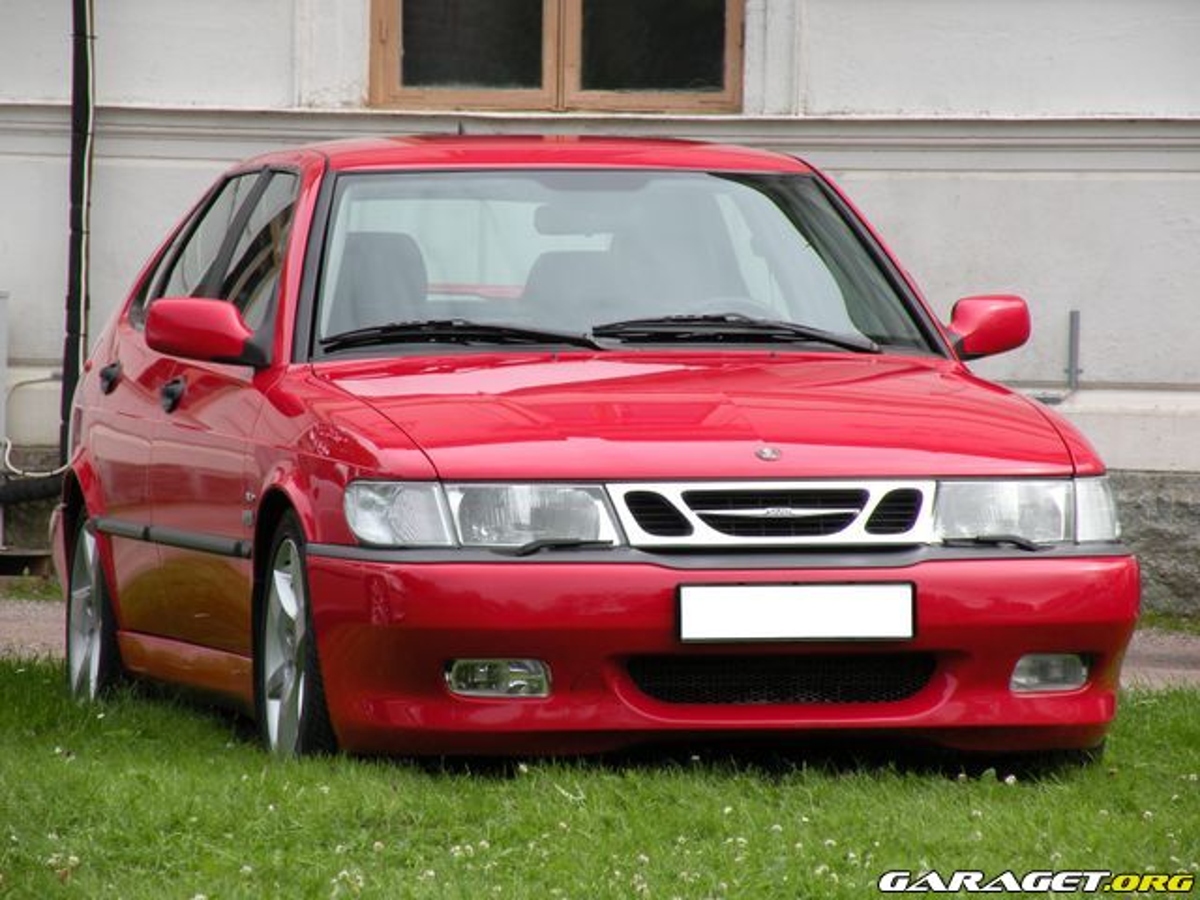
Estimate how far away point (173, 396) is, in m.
18.610
